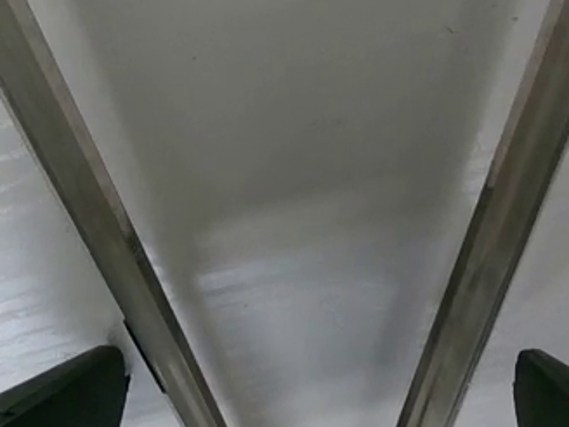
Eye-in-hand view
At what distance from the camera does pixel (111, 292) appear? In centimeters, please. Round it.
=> Approximately 14 centimeters.
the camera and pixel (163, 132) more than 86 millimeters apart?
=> Yes
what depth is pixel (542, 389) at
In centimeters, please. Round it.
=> Estimated at 12 centimeters.
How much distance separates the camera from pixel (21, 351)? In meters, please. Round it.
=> 0.15 meters, roughly.
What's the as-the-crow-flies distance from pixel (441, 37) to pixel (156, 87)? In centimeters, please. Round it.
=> ~5 centimeters
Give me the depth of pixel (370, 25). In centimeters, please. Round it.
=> 12 centimeters from the camera.
